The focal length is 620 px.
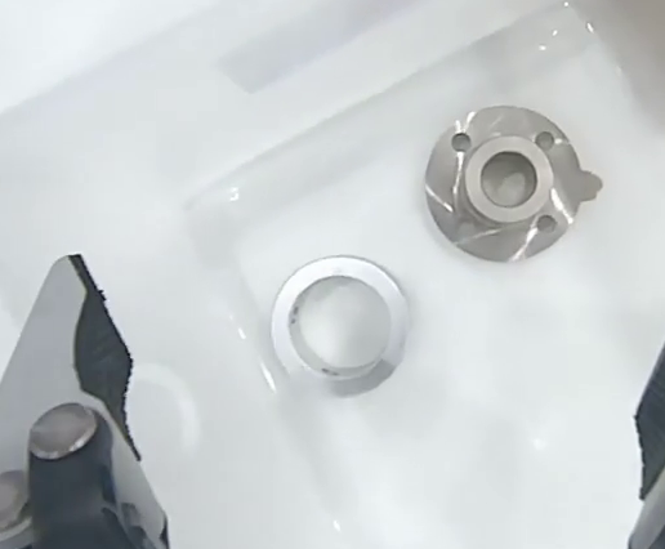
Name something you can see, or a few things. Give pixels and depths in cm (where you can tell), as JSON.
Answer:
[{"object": "metal flange disc", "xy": [508, 184], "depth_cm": 20.8}, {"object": "metal ring", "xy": [340, 316]}]

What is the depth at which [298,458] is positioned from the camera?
0.804ft

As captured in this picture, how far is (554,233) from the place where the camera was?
21.5 cm

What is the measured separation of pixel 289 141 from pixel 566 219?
0.349 feet

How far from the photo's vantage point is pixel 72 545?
0.076 meters

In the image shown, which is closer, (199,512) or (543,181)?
(543,181)

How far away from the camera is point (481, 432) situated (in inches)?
9.14

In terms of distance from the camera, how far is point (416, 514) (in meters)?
0.240

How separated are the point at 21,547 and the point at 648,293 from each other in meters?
0.202

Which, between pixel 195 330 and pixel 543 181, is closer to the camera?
pixel 543 181

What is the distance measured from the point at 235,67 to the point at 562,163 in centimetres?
11.9

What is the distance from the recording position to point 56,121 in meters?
0.152

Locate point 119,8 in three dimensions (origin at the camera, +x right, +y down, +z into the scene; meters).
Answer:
(-0.084, -0.101, 0.241)

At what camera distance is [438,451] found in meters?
0.236

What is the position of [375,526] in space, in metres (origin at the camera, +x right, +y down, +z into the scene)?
(0.016, 0.094, 0.243)

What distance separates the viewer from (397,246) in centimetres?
23.0

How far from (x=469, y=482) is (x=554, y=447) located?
0.034m
